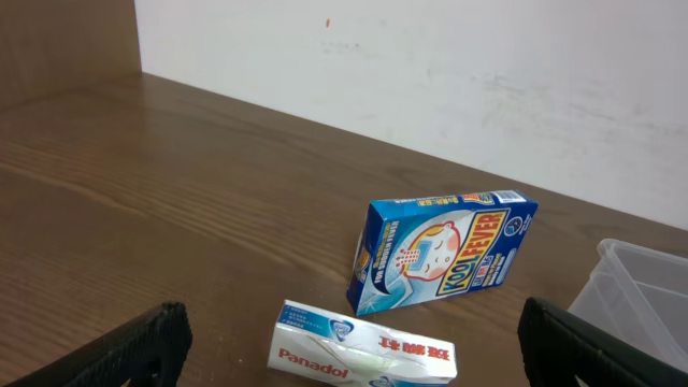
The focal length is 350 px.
<question>To be placed on the blue box located at (x=441, y=242), does the container located at (x=631, y=301) have to go down or up in the frame?</question>
<answer>up</answer>
<question>To get to the container located at (x=631, y=301) in this view, which way must the blue box located at (x=441, y=242) slide, left or right?</question>
<answer>right</answer>
<question>Would a 6.2 cm advance along the gripper axis leave the fingertips short of the level of the container located at (x=631, y=301)? Return a boolean.</question>
<answer>True</answer>
<question>Would the fingertips move past the blue box located at (x=441, y=242) with the gripper advancing 10 cm? Return a boolean.</question>
<answer>False</answer>
